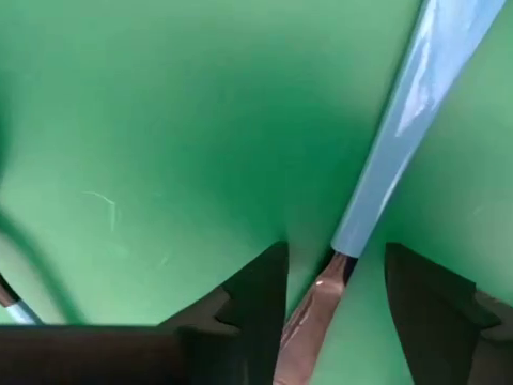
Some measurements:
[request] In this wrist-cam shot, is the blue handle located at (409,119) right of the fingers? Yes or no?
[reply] yes
